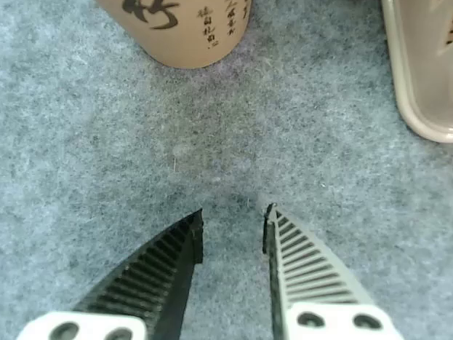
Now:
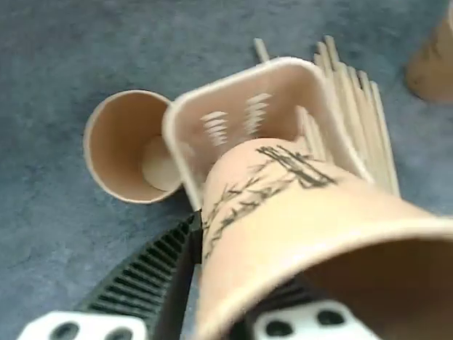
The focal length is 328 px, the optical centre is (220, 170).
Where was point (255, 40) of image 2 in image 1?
out of view
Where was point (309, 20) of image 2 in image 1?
out of view
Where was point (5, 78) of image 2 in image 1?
out of view
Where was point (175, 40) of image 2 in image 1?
out of view
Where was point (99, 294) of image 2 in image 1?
on the gripper
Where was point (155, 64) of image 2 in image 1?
out of view
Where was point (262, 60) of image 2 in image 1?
out of view
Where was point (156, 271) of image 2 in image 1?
on the gripper
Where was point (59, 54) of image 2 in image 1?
out of view
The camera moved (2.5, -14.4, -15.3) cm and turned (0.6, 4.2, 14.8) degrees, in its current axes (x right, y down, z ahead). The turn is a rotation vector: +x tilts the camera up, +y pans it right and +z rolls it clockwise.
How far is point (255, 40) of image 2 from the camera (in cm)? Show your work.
Same point in image 1: out of view, so can't triangulate
Estimated depth: about 30.5 cm
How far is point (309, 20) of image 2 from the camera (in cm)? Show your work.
Same point in image 1: out of view, so can't triangulate
Estimated depth: about 30.5 cm
